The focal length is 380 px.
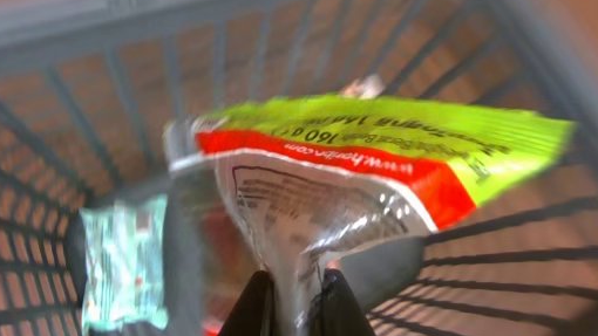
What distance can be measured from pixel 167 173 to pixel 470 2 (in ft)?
1.084

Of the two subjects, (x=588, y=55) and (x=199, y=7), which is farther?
(x=588, y=55)

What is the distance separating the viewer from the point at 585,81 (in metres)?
0.256

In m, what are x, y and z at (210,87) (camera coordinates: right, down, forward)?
(-0.073, -0.066, 0.309)

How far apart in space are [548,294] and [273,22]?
0.273 m

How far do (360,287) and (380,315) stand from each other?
50 mm

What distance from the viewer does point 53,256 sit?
1.098 feet

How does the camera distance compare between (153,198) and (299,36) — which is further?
(153,198)

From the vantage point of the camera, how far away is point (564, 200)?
29.2cm

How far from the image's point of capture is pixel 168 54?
9.98 inches

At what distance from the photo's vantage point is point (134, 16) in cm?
21.5

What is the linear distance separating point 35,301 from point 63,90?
0.163 meters

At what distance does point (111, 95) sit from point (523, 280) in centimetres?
34.5

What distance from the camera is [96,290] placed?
0.345 m

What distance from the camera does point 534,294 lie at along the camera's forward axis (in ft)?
0.926

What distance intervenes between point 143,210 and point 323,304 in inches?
13.91

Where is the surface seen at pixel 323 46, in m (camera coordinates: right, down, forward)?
(0.020, -0.104, 0.323)

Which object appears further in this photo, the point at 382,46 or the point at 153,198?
the point at 153,198

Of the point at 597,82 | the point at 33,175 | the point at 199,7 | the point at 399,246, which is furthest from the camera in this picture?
the point at 399,246

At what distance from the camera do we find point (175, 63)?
10.43 inches

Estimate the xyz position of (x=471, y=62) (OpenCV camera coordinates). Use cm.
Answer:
(14.5, -8.8, 31.9)

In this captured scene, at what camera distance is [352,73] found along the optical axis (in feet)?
1.297

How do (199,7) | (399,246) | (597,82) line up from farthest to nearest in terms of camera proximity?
(399,246) → (597,82) → (199,7)
